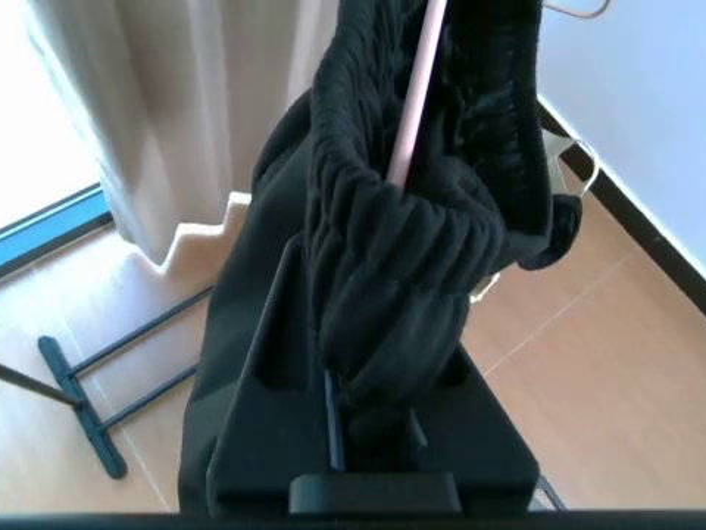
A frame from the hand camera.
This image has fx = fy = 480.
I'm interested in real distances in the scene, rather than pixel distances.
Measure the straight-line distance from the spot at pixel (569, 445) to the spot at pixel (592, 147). ~101.7 cm
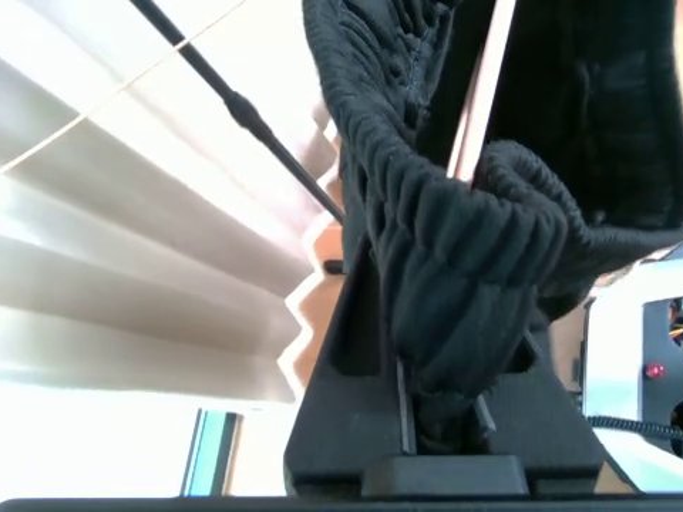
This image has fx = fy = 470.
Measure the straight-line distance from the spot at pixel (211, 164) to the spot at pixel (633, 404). ~96.6 cm
